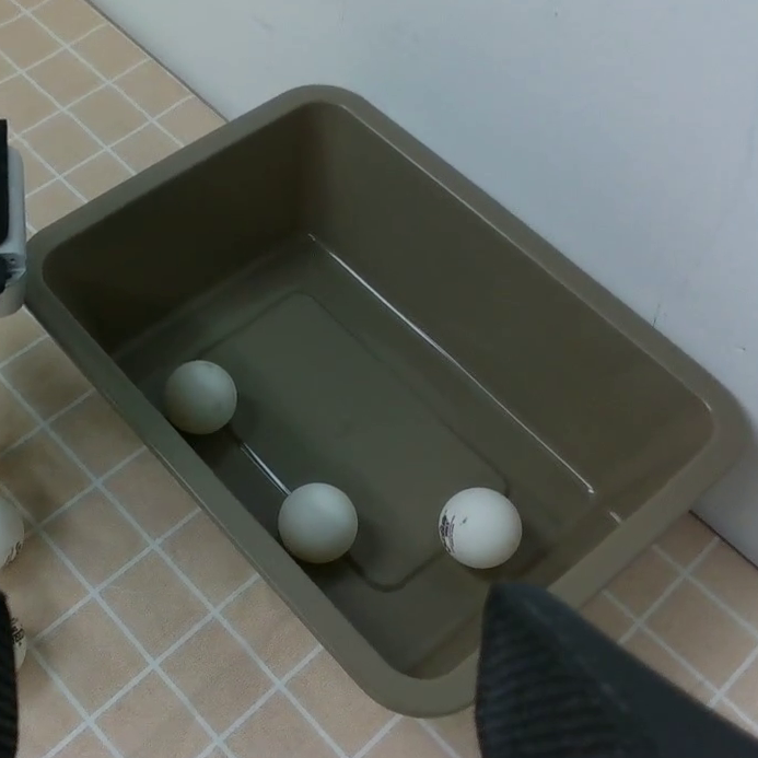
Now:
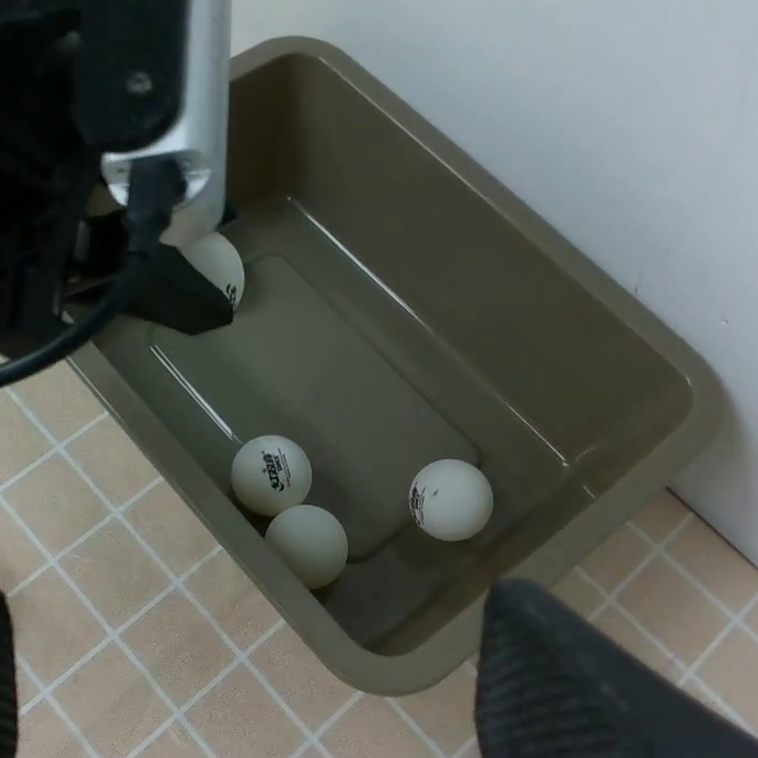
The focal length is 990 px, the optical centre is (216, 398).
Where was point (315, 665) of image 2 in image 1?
[351, 691]
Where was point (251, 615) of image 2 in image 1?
[288, 643]
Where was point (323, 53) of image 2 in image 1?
[343, 100]
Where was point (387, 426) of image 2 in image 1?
[415, 456]
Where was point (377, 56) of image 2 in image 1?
[397, 101]
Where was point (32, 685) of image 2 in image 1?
[76, 714]
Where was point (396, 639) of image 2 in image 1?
[429, 663]
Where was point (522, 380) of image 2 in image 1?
[546, 409]
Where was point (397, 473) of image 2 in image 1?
[427, 503]
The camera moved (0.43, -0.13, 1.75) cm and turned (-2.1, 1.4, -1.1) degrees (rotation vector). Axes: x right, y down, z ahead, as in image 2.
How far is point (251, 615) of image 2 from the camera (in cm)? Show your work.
Match in image 1: (288, 643)
Lens distortion: small
Corrected for the turn = (288, 643) rotated by (2.1, -1.4, 1.1) degrees = (259, 606)
Shift in y = 606 - 615 = -9 px, too small to triangulate
Depth ≈ 47.5 cm
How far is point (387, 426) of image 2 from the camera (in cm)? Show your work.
Match in image 1: (415, 456)
Lens distortion: small
Corrected for the turn = (415, 456) rotated by (2.1, -1.4, 1.1) degrees = (389, 423)
Shift in y = 423 - 426 = -3 px, too small to triangulate
Depth ≈ 52.7 cm
